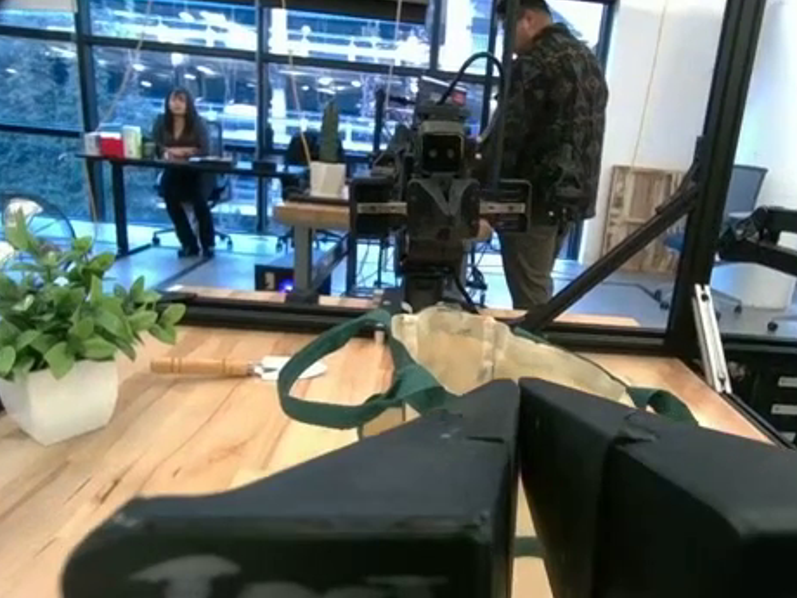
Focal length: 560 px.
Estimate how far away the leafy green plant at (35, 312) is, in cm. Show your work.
Actual span ~ 11.4 cm
Edges: (7, 229), (57, 377)
Span in the image = sqrt((57 - 7)**2 + (377 - 229)**2) = 156 px
Distance from the camera = focal length * actual span / span in the image = 560 * 11.4 / 156 = 40.9 cm
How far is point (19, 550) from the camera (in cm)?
33.6
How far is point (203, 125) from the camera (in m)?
3.942
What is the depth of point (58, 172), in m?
4.136
